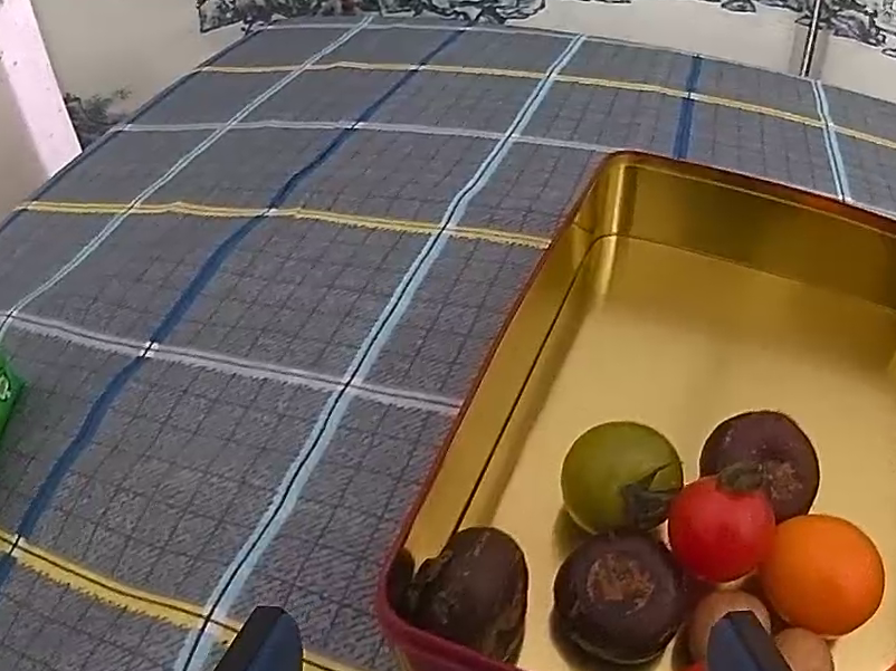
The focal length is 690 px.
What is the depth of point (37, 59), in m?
0.715
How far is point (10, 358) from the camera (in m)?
0.281
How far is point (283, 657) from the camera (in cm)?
9.9
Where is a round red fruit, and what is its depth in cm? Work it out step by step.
Location: (718, 528)
Edge pixels: (707, 581), (733, 478)
Apparent size = sqrt((733 - 707)**2 + (581 - 478)**2) = 106 px
Physical size ~ 3.0 cm
Depth = focal length * physical size / apparent size = 690 * 3.0 / 106 = 19.5 cm
